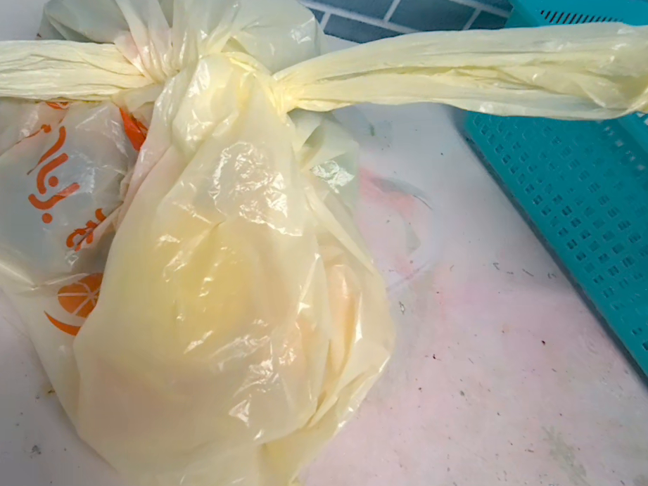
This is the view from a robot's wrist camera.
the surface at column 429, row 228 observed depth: 0.396 m
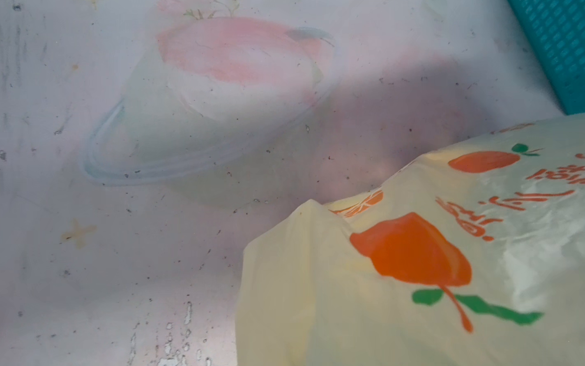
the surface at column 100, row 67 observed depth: 0.298 m
